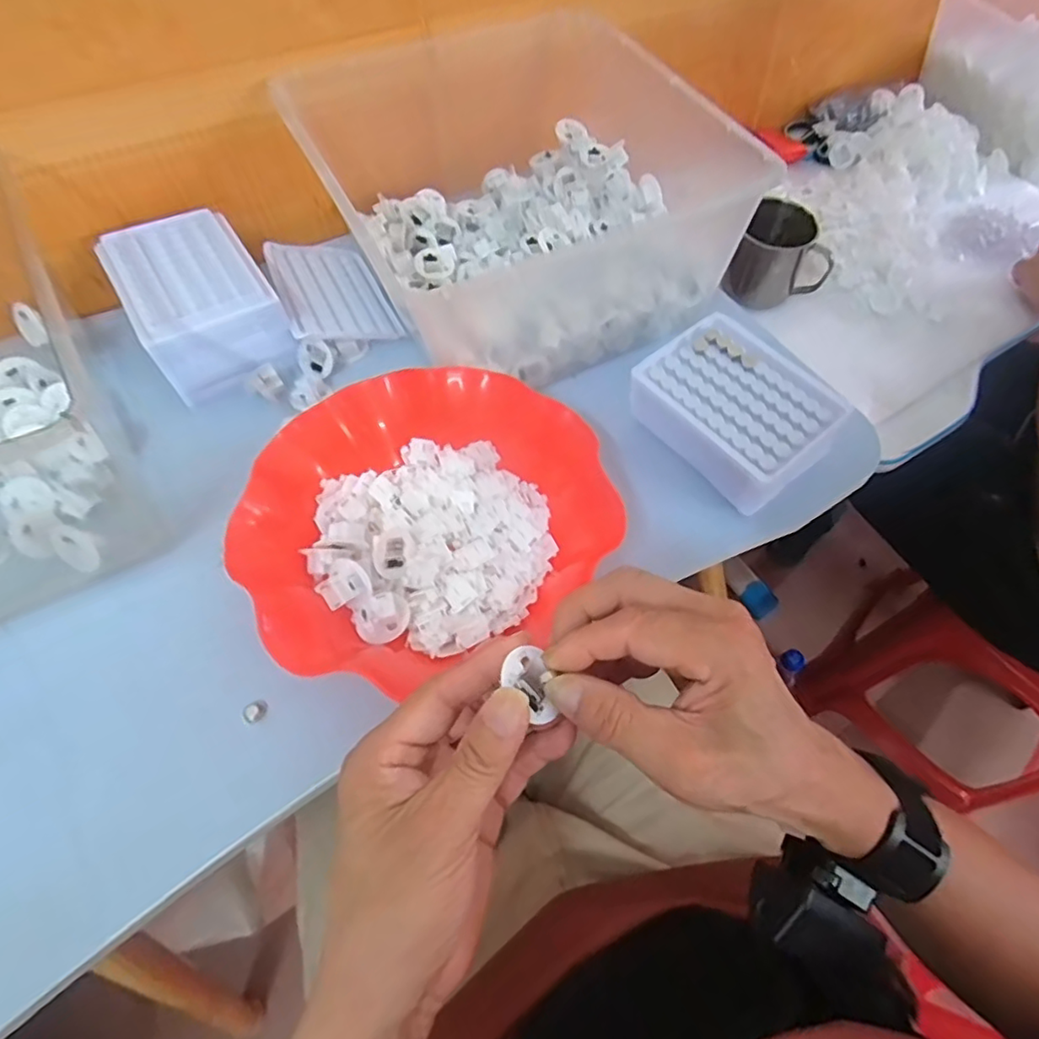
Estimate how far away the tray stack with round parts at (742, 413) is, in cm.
45.3
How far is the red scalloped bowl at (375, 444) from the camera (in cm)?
39.4
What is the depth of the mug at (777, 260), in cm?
62.6
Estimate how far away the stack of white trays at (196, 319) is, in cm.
48.3
